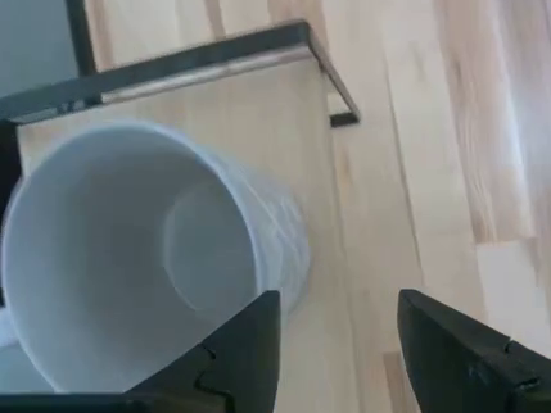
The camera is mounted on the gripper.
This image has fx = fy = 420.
[INFO] side offset from the jaws to the mug near (144, 268): Left by 8.8 cm.
[INFO] the mug near (144, 268) depth along approach from the jaw tips: 9.3 cm.
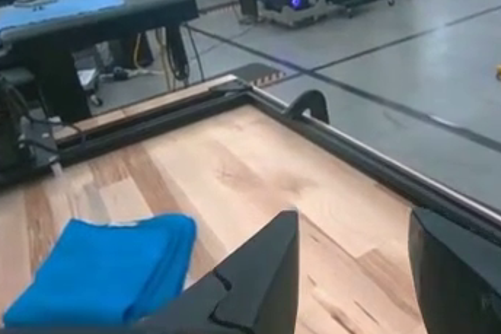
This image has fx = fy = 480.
[INFO] side offset from the jaws to the folded blue cloth near (104, 267): Left by 20.5 cm.
[INFO] the folded blue cloth near (104, 267) depth along approach from the jaw tips: 28.2 cm.
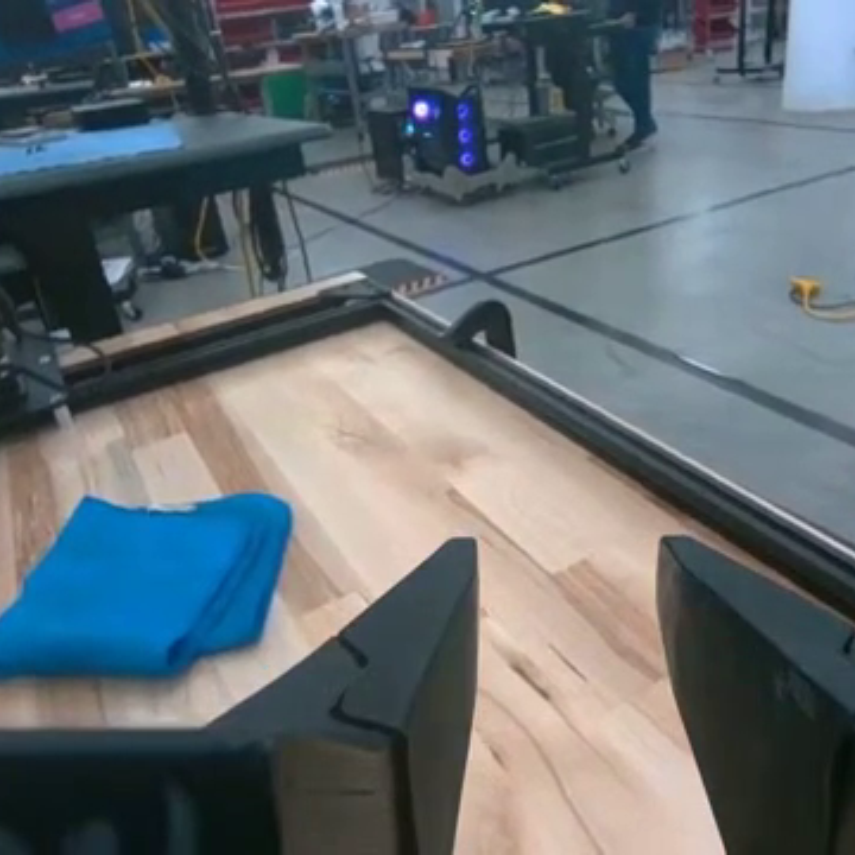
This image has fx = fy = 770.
[INFO] side offset from the jaws to the cloth near (138, 583): Left by 21.2 cm.
[INFO] the cloth near (138, 583) depth along approach from the jaw tips: 28.2 cm.
